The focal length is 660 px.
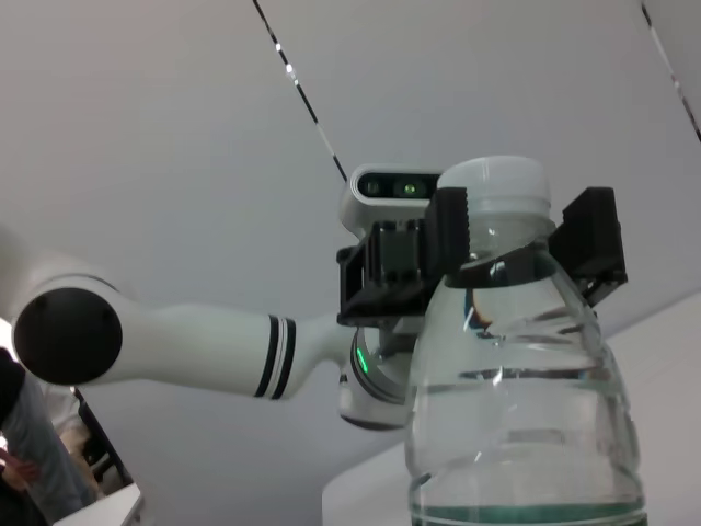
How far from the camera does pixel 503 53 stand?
31.01 inches

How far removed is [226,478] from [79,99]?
492mm

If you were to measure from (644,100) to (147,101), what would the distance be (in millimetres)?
587

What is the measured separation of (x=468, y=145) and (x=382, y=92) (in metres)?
0.121

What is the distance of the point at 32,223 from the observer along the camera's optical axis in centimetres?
78.2

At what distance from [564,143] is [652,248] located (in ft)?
0.566

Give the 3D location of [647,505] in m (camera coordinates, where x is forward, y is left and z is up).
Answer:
(0.496, -0.215, -0.179)

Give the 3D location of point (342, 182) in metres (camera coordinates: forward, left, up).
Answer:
(0.796, 0.019, 0.099)

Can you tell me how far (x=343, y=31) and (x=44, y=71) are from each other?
34.3 centimetres

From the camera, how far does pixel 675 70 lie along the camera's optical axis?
2.587 feet

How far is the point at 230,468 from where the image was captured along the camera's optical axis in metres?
0.845

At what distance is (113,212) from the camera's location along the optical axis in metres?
0.786

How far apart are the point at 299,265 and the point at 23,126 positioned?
35.2 cm

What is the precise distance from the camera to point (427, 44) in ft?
2.567

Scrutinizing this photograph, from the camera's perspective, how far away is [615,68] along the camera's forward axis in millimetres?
795

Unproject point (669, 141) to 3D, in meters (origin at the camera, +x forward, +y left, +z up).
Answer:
(0.811, -0.378, 0.149)

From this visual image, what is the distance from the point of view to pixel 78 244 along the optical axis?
2.586ft

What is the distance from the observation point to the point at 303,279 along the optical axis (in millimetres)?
813
